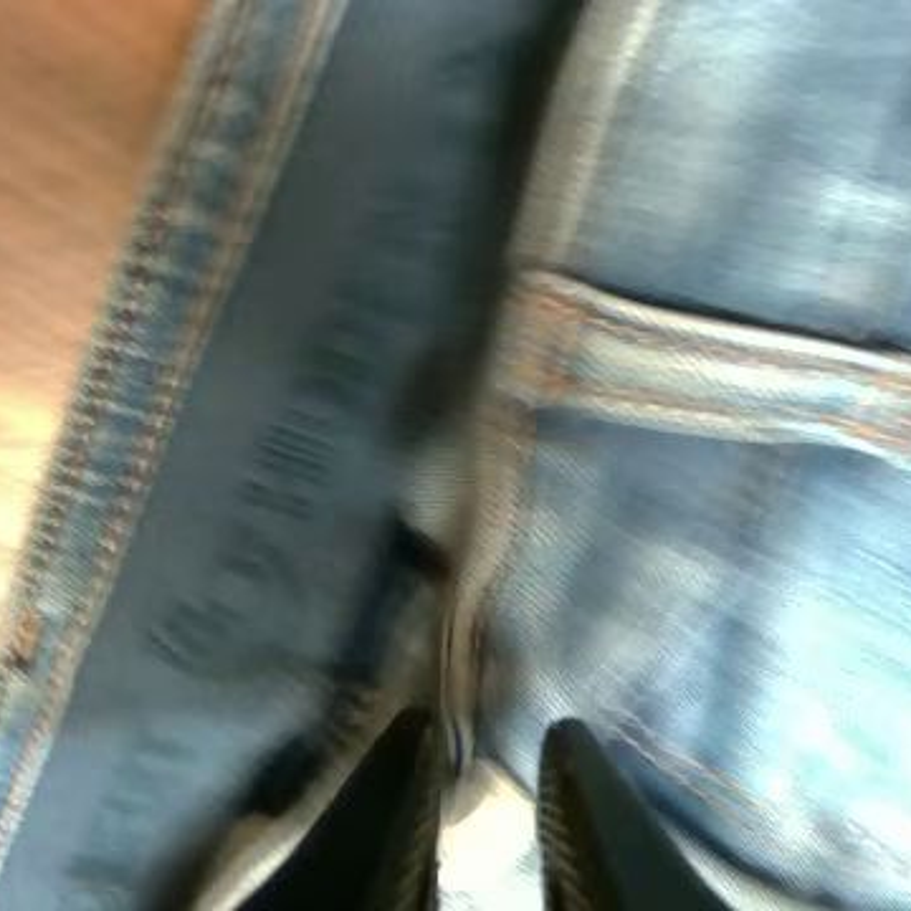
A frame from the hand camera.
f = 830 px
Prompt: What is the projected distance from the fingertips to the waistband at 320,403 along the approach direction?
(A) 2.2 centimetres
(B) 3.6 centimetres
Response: (A)

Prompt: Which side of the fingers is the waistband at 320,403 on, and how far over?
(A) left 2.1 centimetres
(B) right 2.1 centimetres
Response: (A)

